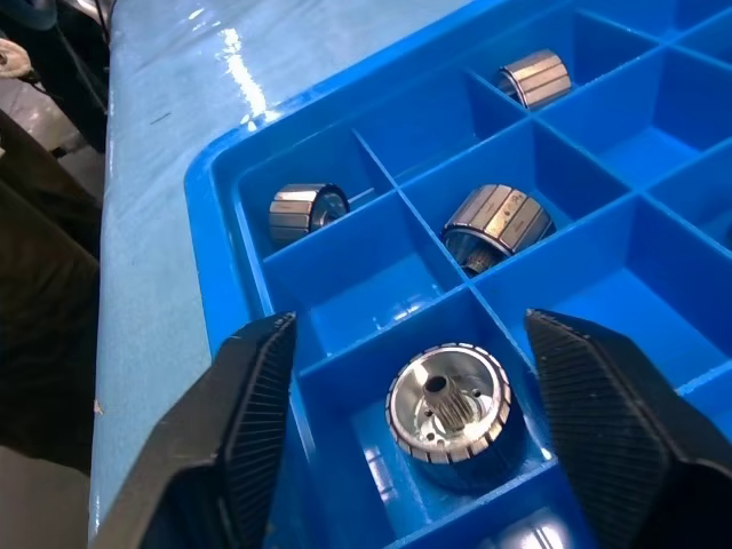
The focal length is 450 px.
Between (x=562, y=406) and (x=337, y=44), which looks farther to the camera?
(x=337, y=44)

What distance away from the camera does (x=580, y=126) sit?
6.71 inches

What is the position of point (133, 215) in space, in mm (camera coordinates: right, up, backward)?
(-138, 36, -277)

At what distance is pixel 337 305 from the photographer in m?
0.179

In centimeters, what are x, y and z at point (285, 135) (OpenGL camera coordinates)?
(-2.9, 5.5, -18.0)

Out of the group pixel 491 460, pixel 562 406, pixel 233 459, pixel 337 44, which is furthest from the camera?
pixel 337 44

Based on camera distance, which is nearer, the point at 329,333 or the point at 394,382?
the point at 394,382

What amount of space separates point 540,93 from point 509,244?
0.238 ft

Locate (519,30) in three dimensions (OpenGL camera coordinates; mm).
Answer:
(67, 101, -184)

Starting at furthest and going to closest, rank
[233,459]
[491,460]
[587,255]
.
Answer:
[587,255] > [491,460] > [233,459]

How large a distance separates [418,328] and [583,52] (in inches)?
5.90

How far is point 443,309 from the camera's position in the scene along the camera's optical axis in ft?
0.428

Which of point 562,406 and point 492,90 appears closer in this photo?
point 562,406

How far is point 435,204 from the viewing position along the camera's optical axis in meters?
0.172

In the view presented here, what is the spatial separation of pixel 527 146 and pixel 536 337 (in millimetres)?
99

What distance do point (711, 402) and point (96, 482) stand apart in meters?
0.200

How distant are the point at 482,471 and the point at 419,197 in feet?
0.314

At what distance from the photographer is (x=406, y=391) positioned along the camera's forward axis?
4.93 inches

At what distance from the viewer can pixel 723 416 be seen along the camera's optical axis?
0.347 feet

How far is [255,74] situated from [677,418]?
35.4 cm

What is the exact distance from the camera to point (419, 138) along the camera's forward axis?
199mm

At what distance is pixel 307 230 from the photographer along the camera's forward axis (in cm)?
17.2

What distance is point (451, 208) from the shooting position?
0.573 feet
